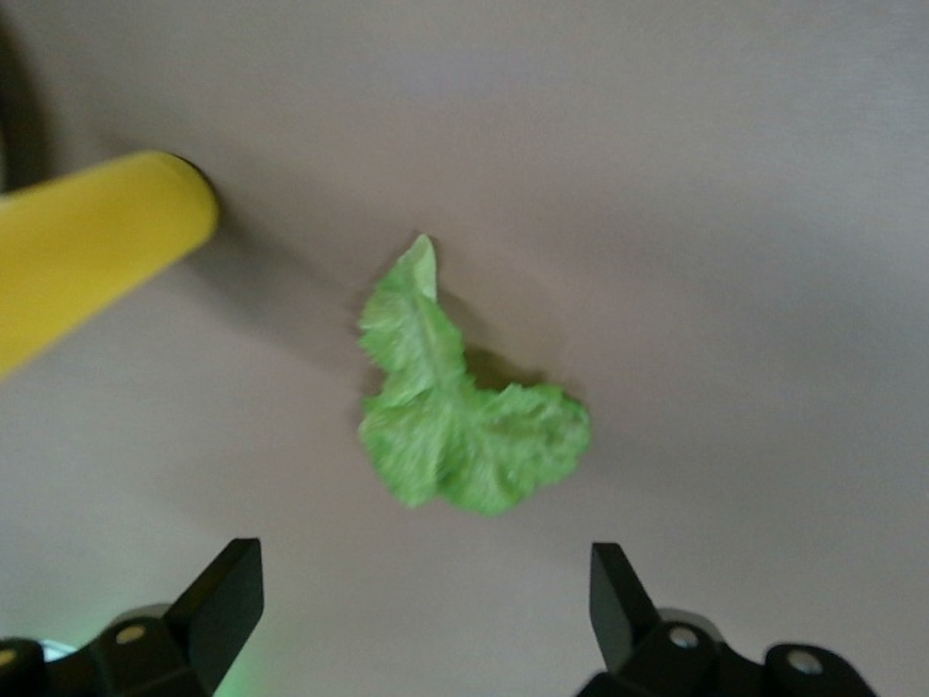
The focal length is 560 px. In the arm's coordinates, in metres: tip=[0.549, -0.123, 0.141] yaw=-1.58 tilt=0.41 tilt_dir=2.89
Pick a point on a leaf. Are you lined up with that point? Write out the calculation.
Leaf: pixel (440, 436)
Spot straight below the gripper: (472, 328)
Gap right in the picture: about -0.016 m
Gap up in the picture: about -0.059 m
Picture right, in the arm's axes = (cos(yaw), sin(yaw)) = (cos(-1.58), sin(-1.58)) = (-0.009, -1.000)
Picture up, in the arm's axes = (-sin(yaw), cos(yaw)) = (1.000, -0.009)
Move = gap right * picture right + gap up * picture up = -0.016 * (-0.009, -1.000) + (-0.059) * (1.000, -0.009) = (-0.059, 0.017) m
Target = tip + move = (0.549, -0.123) + (-0.059, 0.017) = (0.490, -0.106) m
Length of the move = sqrt((-0.059)^2 + 0.017^2) = 0.061 m
Lined up (within 0.02 m)? 0.061 >= 0.02, so no
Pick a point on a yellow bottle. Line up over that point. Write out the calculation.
Yellow bottle: pixel (84, 235)
Spot straight below the gripper: (472, 328)
Gap right in the picture: about -0.131 m
Gap up in the picture: about 0.072 m
Picture right, in the arm's axes = (cos(yaw), sin(yaw)) = (cos(-1.58), sin(-1.58)) = (-0.009, -1.000)
Picture up, in the arm's axes = (-sin(yaw), cos(yaw)) = (1.000, -0.009)
Move = gap right * picture right + gap up * picture up = -0.131 * (-0.009, -1.000) + 0.072 * (1.000, -0.009) = (0.073, 0.130) m
Target = tip + move = (0.549, -0.123) + (0.073, 0.130) = (0.622, 0.007) m
Length of the move = sqrt(0.073^2 + 0.130^2) = 0.149 m
Lined up already (within 0.02 m)? 0.149 >= 0.02, so no
